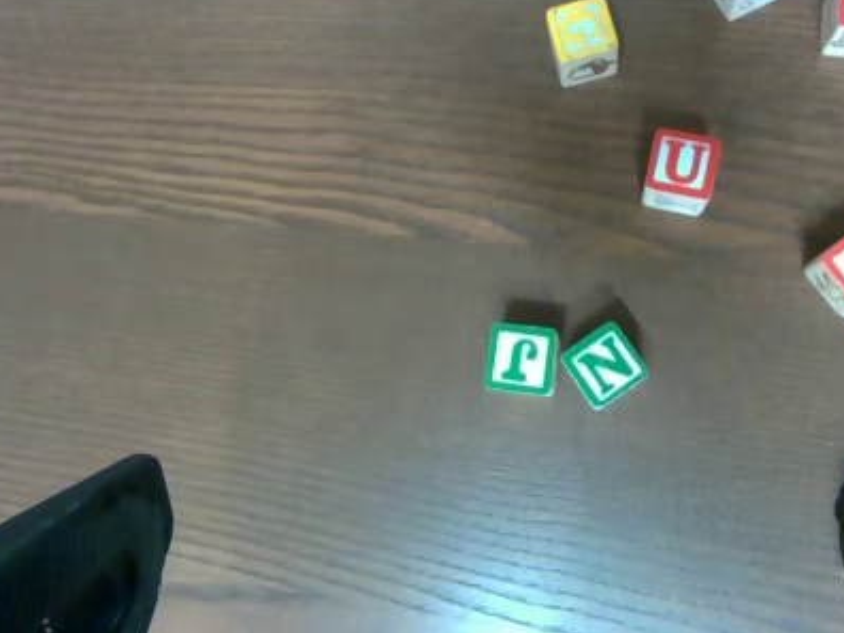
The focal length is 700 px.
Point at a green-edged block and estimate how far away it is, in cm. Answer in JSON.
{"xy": [604, 361], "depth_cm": 30.9}
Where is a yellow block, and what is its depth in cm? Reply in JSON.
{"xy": [580, 20], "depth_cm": 34.4}
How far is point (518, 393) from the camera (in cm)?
34.1
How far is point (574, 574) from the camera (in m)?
0.321
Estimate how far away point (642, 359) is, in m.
0.307
